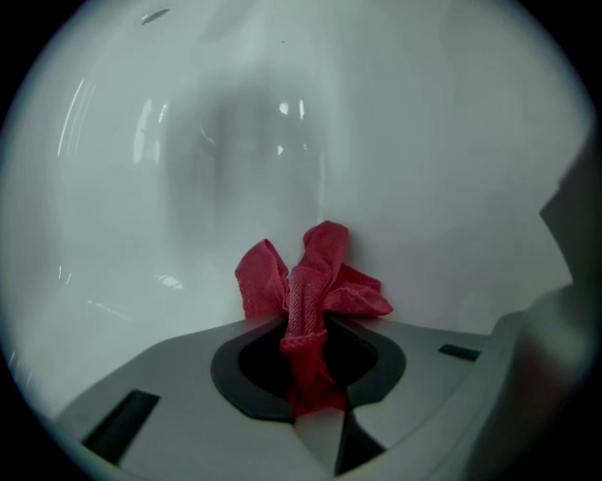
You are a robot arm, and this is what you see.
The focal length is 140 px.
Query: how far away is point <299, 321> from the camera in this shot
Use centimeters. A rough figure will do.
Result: The depth is 8 centimeters.
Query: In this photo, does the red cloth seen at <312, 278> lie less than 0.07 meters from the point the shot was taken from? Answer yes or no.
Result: No
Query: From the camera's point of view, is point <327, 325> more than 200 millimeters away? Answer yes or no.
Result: No
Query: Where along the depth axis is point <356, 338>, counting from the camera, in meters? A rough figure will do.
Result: Roughly 0.06 meters from the viewpoint.
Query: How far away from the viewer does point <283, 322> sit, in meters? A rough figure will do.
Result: About 0.08 meters.
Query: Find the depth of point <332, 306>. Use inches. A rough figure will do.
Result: Roughly 3 inches.
